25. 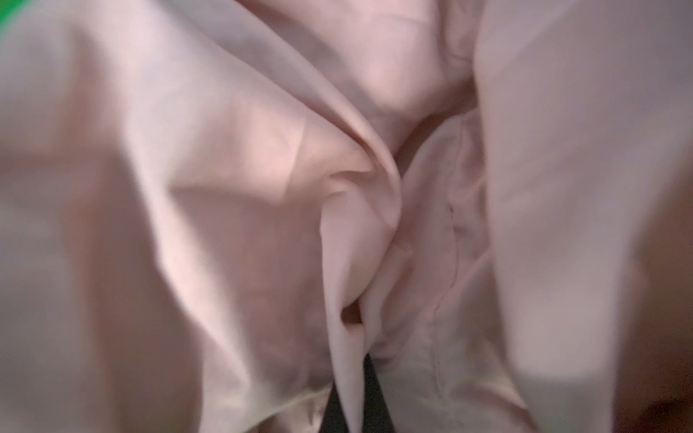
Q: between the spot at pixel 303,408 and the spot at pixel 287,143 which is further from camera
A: the spot at pixel 303,408
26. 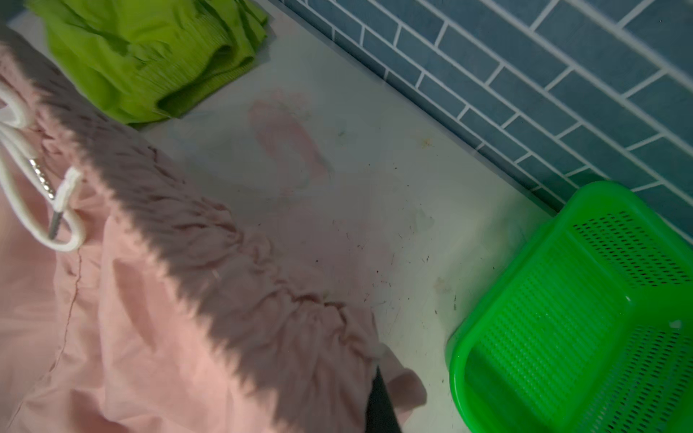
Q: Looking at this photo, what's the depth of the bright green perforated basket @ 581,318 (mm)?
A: 402 millimetres
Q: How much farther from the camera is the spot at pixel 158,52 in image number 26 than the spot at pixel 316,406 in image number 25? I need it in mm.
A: 265 millimetres
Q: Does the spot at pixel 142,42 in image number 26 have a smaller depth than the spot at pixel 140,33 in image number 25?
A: nope
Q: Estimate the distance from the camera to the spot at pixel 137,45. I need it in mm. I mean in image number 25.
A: 67 millimetres
